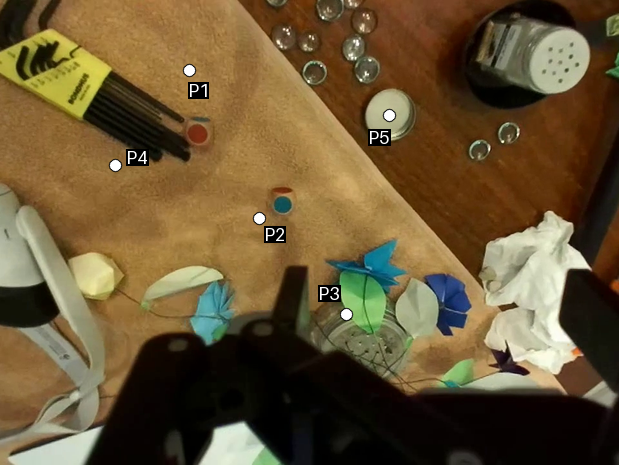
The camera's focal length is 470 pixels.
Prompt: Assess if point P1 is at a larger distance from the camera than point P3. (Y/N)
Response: N.

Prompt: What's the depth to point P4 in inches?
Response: About 16.4 in.

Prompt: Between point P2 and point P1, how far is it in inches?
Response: About 5.4 in.

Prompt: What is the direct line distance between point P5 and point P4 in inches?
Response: About 9.4 in.

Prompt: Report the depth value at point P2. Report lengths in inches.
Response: About 17.4 in.

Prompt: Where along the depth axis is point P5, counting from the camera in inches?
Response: About 16.1 in.

